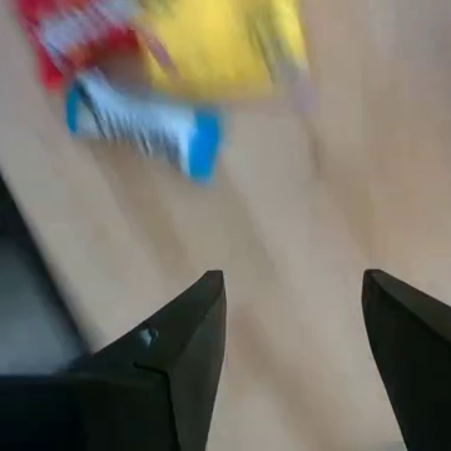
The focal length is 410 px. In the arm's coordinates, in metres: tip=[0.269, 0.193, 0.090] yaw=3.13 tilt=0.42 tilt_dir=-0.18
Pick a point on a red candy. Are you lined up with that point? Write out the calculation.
Red candy: at (80, 30)
Where the gripper would land: (368, 210)
Offset right in the image ≈ -0.139 m
Offset up in the image ≈ 0.081 m
Image right, in the arm's axes = (cos(yaw), sin(yaw)) = (cos(3.13), sin(3.13)) = (-1.000, 0.012)
Image up, in the arm's axes = (-sin(yaw), cos(yaw)) = (-0.012, -1.000)
Move = offset right × image right + offset up × image up = -0.139 × (-1.000, 0.012) + 0.081 × (-0.012, -1.000) = (0.138, -0.083) m
Target = tip + move = (0.269, 0.193) + (0.138, -0.083) = (0.407, 0.110) m
Distance to move = √(0.138² + (-0.083)²) = 0.161 m
Lined up (within 0.02 m)? 0.161 ≥ 0.02, so no
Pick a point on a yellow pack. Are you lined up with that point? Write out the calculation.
Yellow pack: at (222, 44)
Where the gripper would land: (368, 210)
Offset right in the image ≈ -0.067 m
Offset up in the image ≈ 0.073 m
Image right, in the arm's axes = (cos(yaw), sin(yaw)) = (cos(3.13), sin(3.13)) = (-1.000, 0.012)
Image up, in the arm's axes = (-sin(yaw), cos(yaw)) = (-0.012, -1.000)
Move = offset right × image right + offset up × image up = -0.067 × (-1.000, 0.012) + 0.073 × (-0.012, -1.000) = (0.066, -0.074) m
Target = tip + move = (0.269, 0.193) + (0.066, -0.074) = (0.335, 0.119) m
Distance to move = √(0.066² + (-0.074)²) = 0.099 m
Lined up (within 0.02 m)? 0.099 ≥ 0.02, so no
